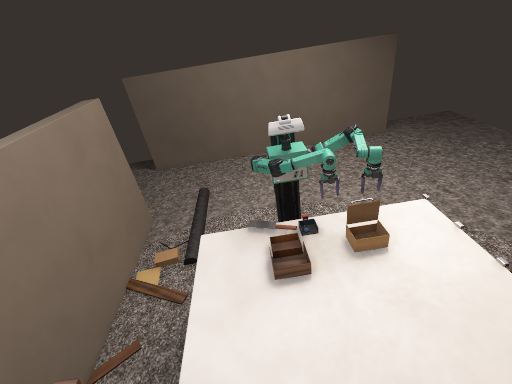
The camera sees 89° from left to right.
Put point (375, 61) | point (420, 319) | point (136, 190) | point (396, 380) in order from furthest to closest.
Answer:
point (375, 61) → point (136, 190) → point (420, 319) → point (396, 380)

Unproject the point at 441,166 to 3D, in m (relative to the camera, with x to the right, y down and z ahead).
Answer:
(2.328, -0.320, 3.266)

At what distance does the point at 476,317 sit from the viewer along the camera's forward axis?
3.372 feet

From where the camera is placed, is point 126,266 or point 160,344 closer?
point 160,344

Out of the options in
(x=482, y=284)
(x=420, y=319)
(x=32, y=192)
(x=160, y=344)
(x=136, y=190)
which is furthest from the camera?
(x=136, y=190)

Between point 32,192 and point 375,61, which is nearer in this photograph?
point 32,192

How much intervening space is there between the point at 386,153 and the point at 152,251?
3351 mm

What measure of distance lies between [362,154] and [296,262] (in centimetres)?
65.9

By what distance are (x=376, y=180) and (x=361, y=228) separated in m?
1.98

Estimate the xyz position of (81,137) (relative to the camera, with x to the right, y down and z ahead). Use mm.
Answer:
(-1366, -427, 2037)

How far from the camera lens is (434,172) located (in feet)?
10.42

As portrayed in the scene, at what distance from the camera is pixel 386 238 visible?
1353 mm

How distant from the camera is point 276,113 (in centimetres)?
405.3

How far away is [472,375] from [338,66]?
3.81 metres

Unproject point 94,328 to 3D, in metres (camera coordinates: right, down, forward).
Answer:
(-1.139, 0.963, 1.836)

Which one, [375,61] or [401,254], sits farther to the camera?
[375,61]

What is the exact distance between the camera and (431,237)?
4.602 feet

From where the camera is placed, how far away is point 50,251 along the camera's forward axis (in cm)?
157.1

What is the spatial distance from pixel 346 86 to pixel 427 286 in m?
3.46

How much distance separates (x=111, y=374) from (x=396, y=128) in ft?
16.09

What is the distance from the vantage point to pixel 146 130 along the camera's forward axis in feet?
13.22

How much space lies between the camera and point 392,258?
1323mm

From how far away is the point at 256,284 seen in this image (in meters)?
1.31
